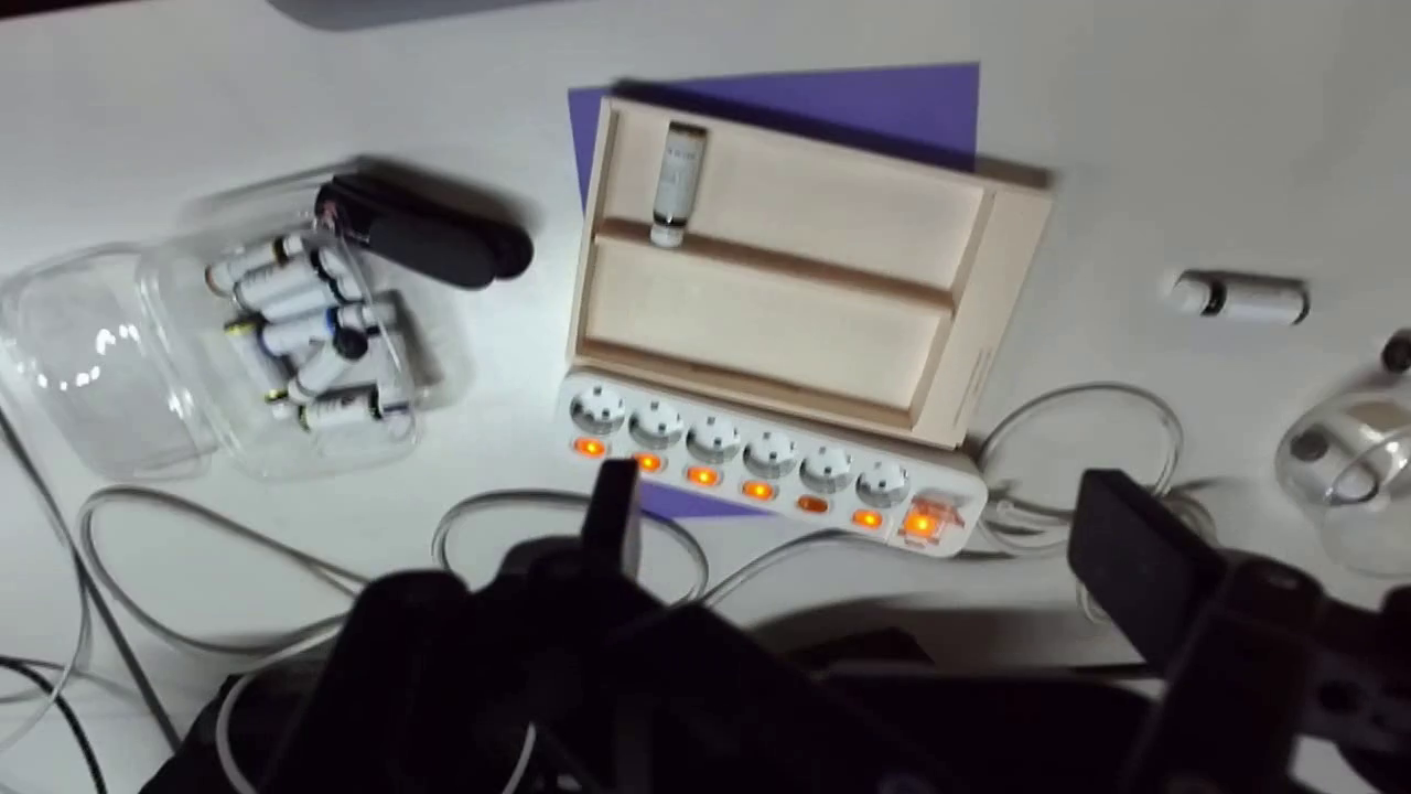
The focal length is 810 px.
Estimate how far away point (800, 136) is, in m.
0.506
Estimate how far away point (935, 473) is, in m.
0.572
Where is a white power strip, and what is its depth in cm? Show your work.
Pixel: (712, 450)
Edge pixels: (555, 417), (980, 512)
Apparent size = √((980 − 555)² + (512 − 417)²) = 435 px
Physical size ≈ 31.2 cm
Depth = focal length × physical size / apparent size = 810 × 31.2 / 435 = 58.1 cm
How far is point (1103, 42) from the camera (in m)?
0.487
